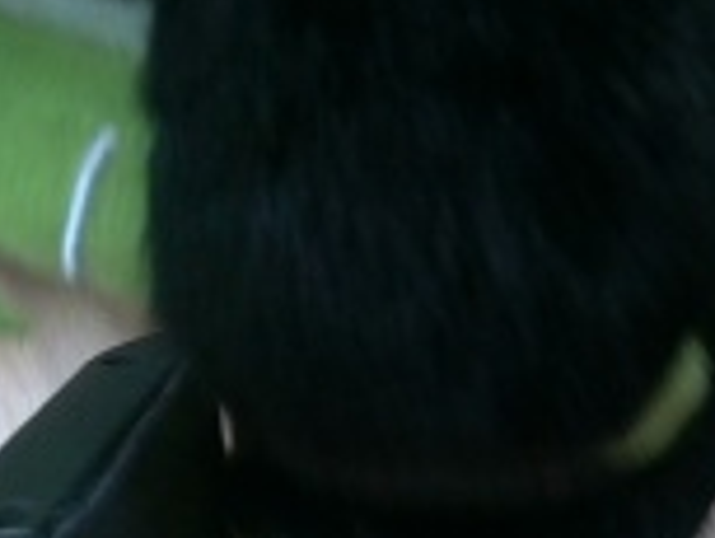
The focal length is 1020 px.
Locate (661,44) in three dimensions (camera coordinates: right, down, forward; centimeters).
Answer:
(1.4, -1.1, 4.7)

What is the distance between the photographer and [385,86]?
1.93 inches

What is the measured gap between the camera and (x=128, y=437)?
74 mm

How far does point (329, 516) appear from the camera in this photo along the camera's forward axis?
0.092 meters

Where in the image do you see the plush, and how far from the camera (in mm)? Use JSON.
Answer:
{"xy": [502, 357], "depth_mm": 50}

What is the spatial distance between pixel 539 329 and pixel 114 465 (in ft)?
0.114

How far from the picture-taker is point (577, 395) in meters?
0.051

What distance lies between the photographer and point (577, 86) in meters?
0.047

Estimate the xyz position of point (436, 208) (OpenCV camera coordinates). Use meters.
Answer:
(0.004, -0.003, 0.049)

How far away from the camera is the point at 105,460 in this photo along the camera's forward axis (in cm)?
7.1

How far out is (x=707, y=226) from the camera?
51mm

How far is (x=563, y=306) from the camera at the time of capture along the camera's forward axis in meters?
0.049
